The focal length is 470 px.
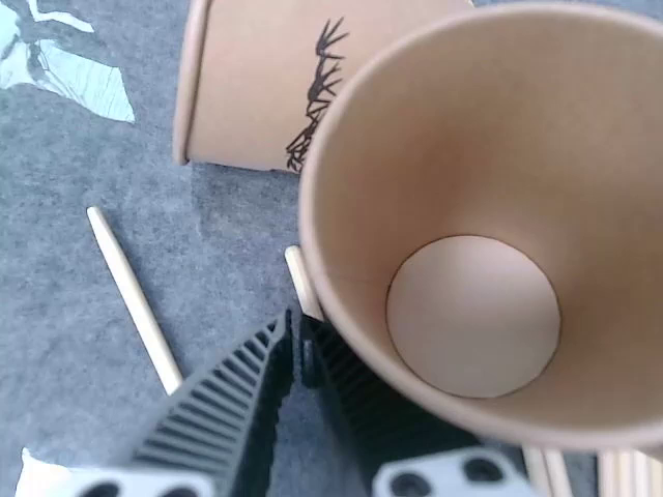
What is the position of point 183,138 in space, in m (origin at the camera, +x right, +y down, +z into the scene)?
(-0.034, -0.026, 0.109)

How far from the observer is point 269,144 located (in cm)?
11.5

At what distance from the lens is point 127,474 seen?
73mm

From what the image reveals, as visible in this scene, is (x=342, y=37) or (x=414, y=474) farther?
(x=342, y=37)

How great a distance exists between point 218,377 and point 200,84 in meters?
0.062

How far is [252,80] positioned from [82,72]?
0.306ft

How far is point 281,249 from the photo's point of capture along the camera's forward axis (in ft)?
0.516

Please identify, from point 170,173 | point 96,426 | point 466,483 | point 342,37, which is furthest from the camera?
point 170,173

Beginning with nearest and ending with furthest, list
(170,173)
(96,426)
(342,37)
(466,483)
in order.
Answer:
(466,483) < (342,37) < (96,426) < (170,173)

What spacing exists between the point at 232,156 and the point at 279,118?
1.8cm

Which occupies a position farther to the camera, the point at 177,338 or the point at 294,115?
the point at 177,338

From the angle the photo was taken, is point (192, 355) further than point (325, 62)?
Yes

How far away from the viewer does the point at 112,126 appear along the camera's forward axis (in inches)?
6.23

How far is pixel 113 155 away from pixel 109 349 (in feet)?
0.207

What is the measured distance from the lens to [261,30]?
0.098 meters

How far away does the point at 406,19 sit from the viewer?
0.344 feet

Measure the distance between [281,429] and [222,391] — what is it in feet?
0.175

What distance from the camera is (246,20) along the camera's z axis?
9.7cm

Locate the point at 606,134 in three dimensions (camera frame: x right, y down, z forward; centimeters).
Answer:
(5.5, -2.3, 9.3)

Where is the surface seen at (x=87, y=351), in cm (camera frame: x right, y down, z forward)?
(-7.2, 3.0, 14.0)

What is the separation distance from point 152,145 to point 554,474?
0.550ft

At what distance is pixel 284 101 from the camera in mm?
106

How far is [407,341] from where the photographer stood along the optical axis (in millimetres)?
138
